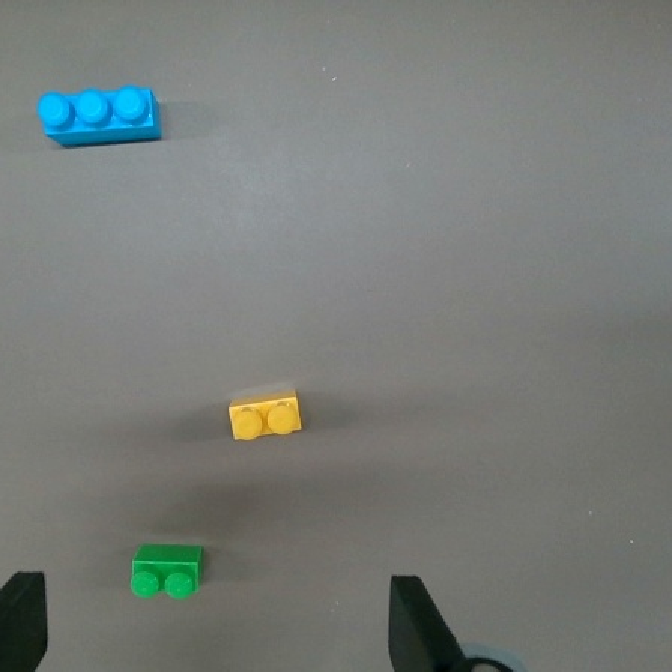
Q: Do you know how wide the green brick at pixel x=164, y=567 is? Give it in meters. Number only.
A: 0.063
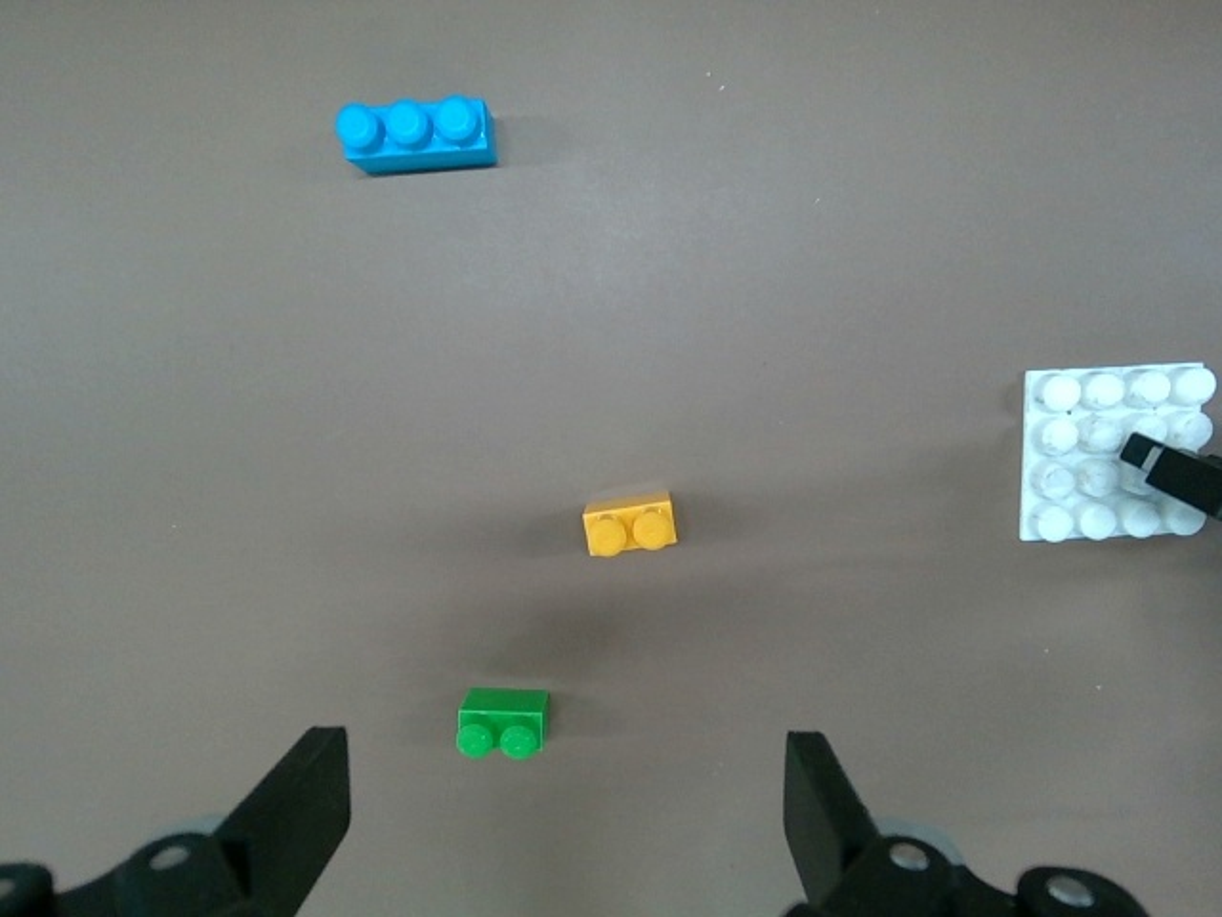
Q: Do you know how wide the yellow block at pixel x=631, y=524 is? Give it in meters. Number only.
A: 0.034
